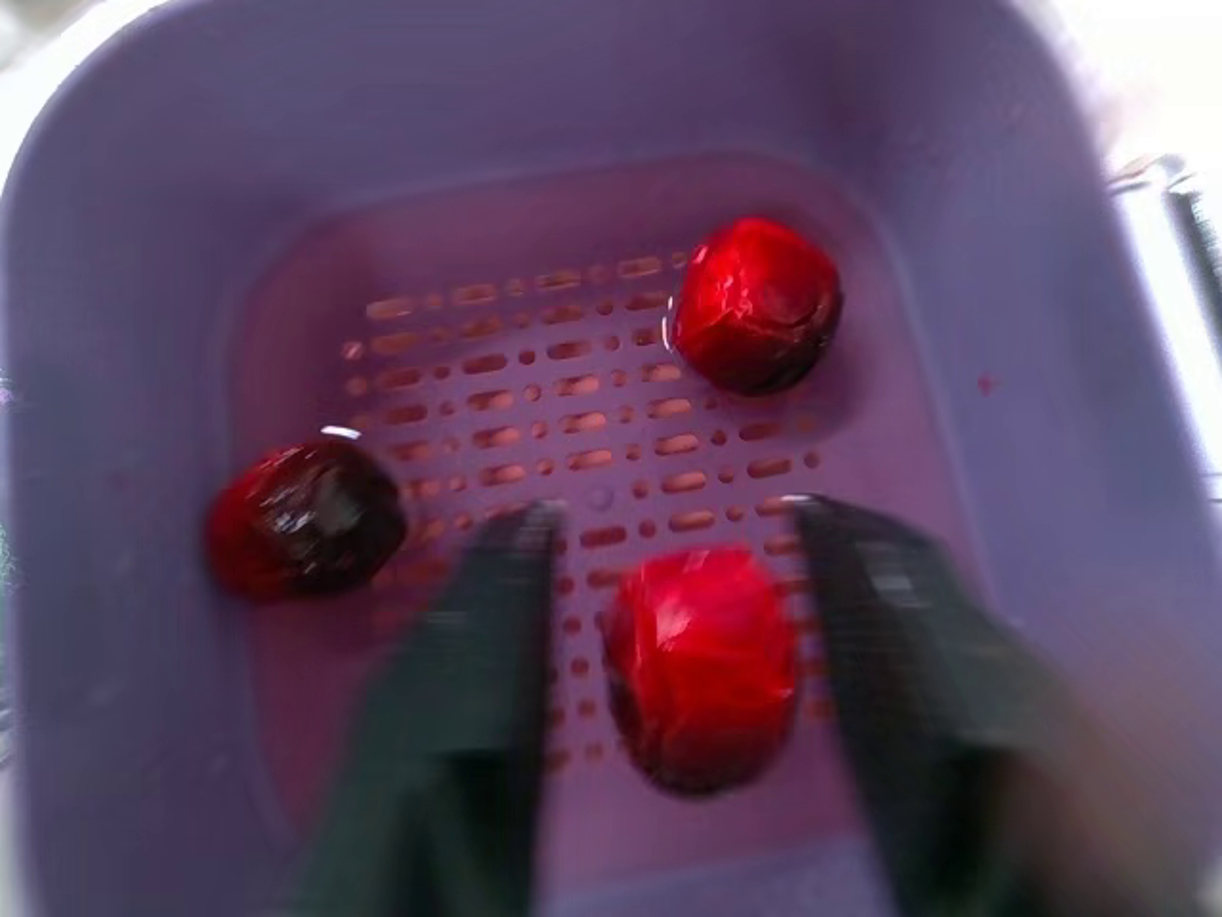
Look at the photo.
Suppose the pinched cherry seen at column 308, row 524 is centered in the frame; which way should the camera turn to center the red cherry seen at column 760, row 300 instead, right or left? right
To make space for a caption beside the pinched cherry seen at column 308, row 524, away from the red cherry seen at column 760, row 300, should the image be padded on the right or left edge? left
